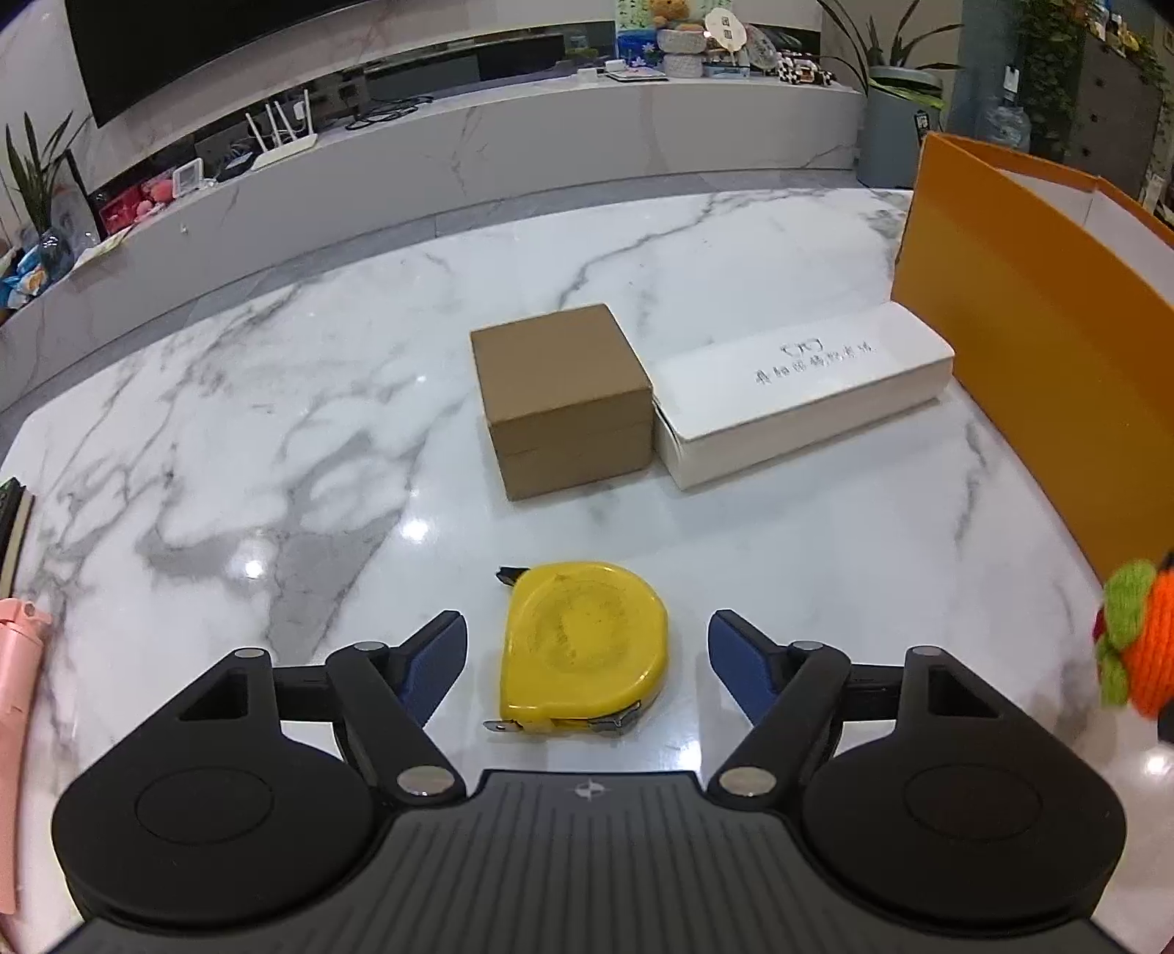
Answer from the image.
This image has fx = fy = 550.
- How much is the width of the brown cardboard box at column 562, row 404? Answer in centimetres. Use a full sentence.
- In reality, the brown cardboard box at column 562, row 404 is 5.5 centimetres wide.
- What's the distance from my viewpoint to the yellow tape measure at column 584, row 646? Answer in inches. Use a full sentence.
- Along the camera's viewing axis, the yellow tape measure at column 584, row 646 is 5.8 inches out.
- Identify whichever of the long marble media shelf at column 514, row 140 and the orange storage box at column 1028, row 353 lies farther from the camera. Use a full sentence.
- Checking the long marble media shelf at column 514, row 140 against the orange storage box at column 1028, row 353, the farther from the camera turns out to be the long marble media shelf.
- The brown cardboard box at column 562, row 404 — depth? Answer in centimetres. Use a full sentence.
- From the viewpoint of this photo, the brown cardboard box at column 562, row 404 is 17.3 centimetres away.
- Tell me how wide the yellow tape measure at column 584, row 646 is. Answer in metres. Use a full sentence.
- A grasp on the yellow tape measure at column 584, row 646 requires a jaw opening of about 0.047 metres.
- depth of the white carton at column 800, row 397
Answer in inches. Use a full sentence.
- Relative to the camera, the white carton at column 800, row 397 sits at a depth of 7.5 inches.
